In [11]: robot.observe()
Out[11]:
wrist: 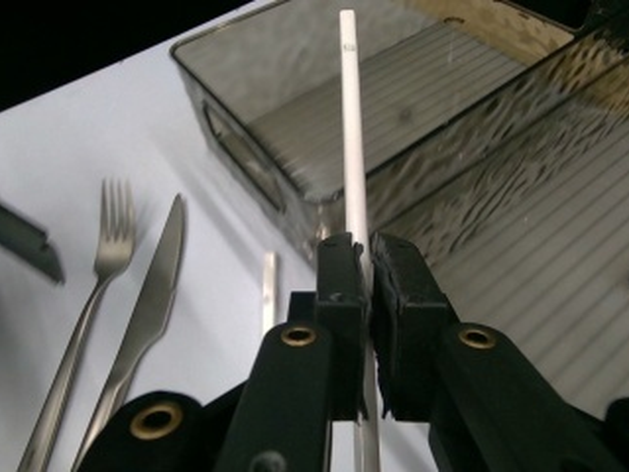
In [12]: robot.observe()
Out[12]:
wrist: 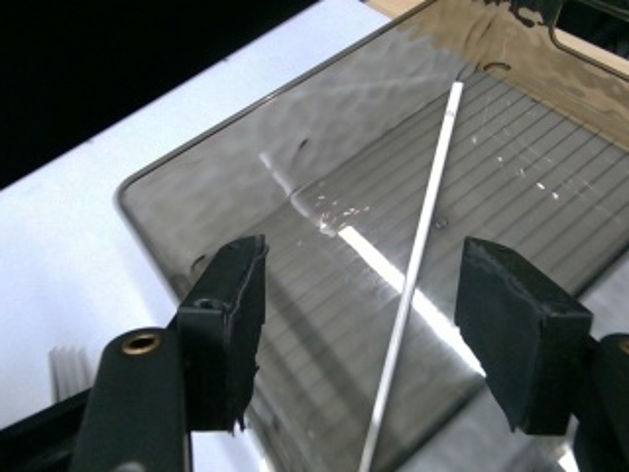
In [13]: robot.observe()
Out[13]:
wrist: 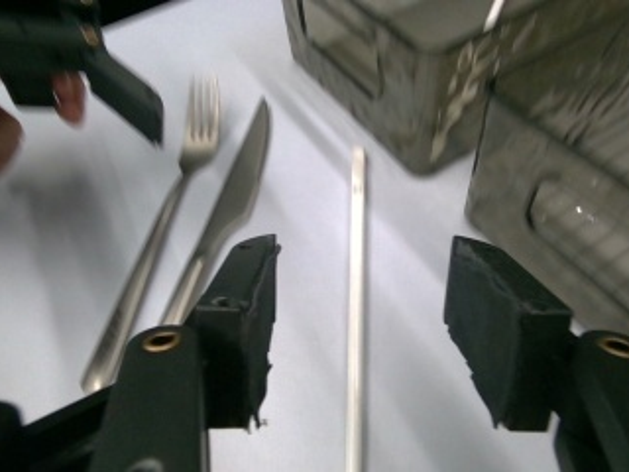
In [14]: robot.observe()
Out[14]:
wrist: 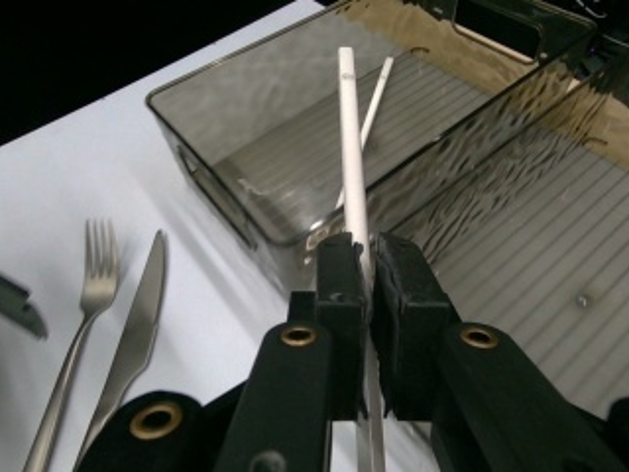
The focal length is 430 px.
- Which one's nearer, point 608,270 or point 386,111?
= point 608,270
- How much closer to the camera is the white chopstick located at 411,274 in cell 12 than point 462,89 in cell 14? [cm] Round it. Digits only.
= 14
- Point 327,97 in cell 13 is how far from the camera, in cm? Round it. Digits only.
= 28
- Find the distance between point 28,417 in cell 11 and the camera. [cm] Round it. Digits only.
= 22
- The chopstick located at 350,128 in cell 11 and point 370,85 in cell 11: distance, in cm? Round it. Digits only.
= 23
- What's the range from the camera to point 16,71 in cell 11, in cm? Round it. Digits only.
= 39
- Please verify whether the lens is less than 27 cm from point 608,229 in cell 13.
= yep
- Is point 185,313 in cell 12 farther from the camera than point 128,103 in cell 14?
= nope
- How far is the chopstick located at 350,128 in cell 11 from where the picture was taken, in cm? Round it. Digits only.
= 13
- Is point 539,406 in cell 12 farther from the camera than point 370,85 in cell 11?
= nope
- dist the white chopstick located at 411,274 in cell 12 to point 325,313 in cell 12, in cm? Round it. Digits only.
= 5
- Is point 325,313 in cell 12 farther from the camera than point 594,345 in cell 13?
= yep
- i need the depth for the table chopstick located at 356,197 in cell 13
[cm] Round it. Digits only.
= 23
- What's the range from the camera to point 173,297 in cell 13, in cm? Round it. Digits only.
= 21
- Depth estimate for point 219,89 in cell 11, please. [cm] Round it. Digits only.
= 30
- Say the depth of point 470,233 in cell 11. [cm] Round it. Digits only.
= 25
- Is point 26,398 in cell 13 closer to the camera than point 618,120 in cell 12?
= yep
